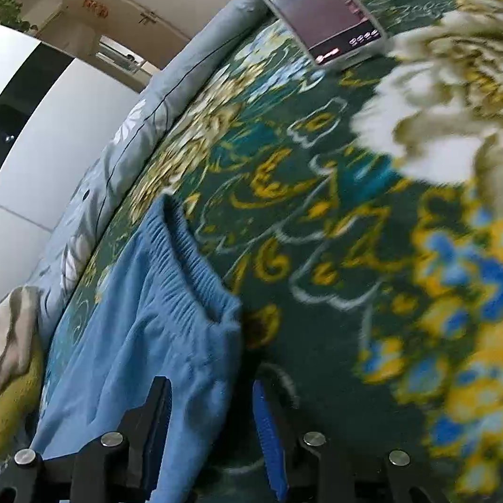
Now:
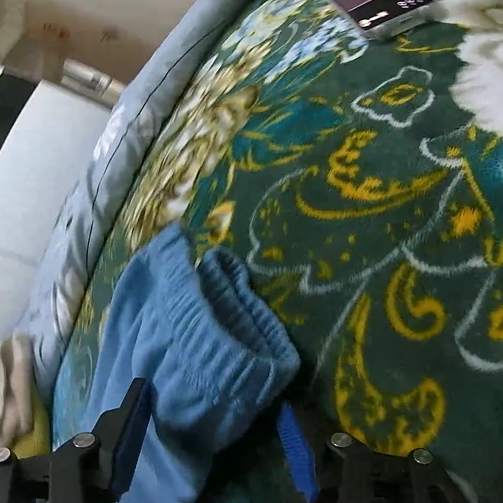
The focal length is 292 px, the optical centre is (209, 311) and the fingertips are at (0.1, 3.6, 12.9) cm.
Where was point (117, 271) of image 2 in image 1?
[118, 239]
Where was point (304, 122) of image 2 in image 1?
[255, 140]
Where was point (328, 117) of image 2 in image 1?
[270, 137]
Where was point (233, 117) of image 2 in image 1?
[219, 127]
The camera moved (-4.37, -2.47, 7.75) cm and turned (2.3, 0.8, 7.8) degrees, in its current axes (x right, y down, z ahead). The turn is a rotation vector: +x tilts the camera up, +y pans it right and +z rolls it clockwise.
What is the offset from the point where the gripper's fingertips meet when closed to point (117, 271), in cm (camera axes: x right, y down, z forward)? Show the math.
Same point in image 1: (118, 239)
Lens distortion: too large to triangulate
Depth by eye ≈ 35.1 cm
Right of the camera ≈ -11.7 cm
Down from the camera ≈ -5.0 cm
From the fingertips = (right, down, depth) - fingertips = (-11.7, -5.0, 35.1) - (0.1, 3.6, 12.9) = (-11.8, -8.6, 22.2) cm
If I closed now, would that point be between the fingertips? no
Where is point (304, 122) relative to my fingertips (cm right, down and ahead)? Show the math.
Same point in image 1: (255, 140)
Lens distortion: too large to triangulate
Depth by eye ≈ 15.1 cm
Right of the camera ≈ 6.0 cm
Down from the camera ≈ -12.1 cm
From the fingertips = (right, down, depth) - fingertips = (6.0, -12.1, 15.1) - (0.1, 3.6, 12.9) = (5.9, -15.7, 2.2) cm
If I closed now, would that point be between the fingertips? no
